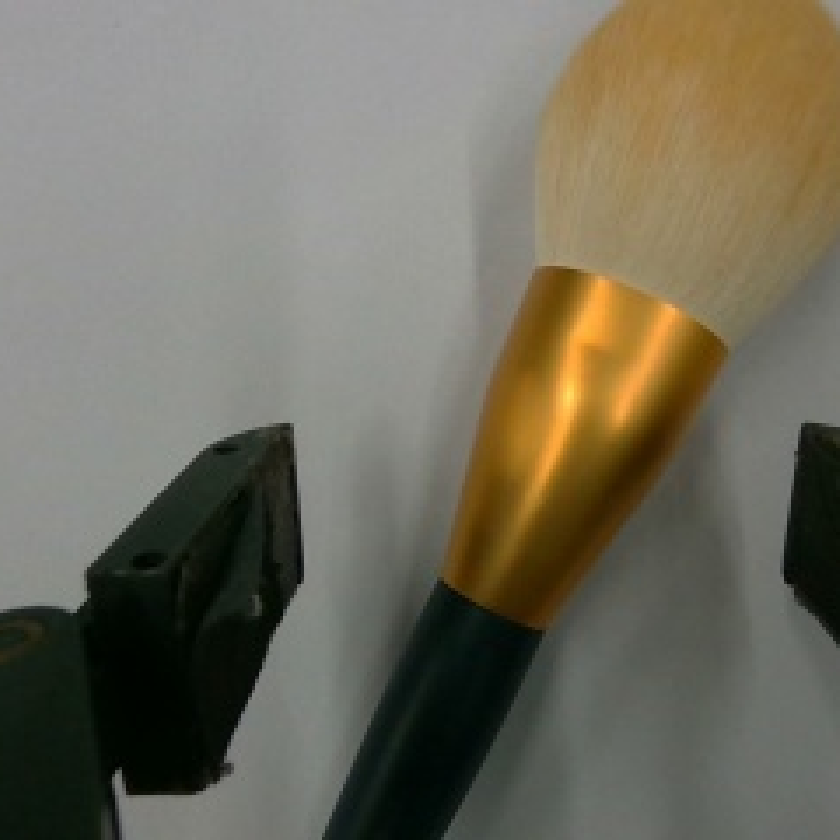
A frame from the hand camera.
Input: Put a dot at the midpoint of the gold ferrule and the black handle: is the black handle to the dot's right or left?
Output: left
Input: After rotating the picture a whole turn, is the gold ferrule on the left or right of the black handle?
Output: right
